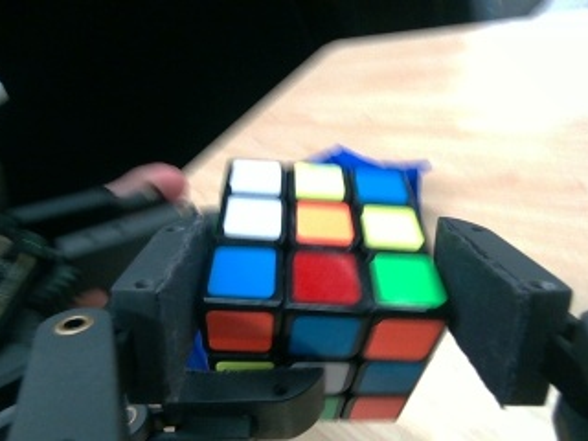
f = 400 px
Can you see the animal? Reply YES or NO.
NO
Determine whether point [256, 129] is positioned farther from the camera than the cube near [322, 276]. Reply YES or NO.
YES
